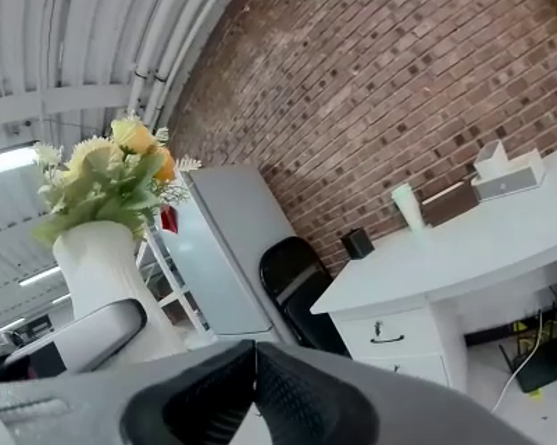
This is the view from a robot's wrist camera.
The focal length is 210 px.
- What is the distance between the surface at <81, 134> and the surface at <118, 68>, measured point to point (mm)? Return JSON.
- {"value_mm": 861}
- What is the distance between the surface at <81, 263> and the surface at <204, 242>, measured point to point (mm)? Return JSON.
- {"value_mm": 844}
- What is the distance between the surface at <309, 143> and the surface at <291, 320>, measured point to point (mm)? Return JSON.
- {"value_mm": 950}
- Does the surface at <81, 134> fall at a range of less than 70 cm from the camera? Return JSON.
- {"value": false}
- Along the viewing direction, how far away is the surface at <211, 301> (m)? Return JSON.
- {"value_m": 1.056}
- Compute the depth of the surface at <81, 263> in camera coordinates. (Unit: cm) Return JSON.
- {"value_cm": 12.3}
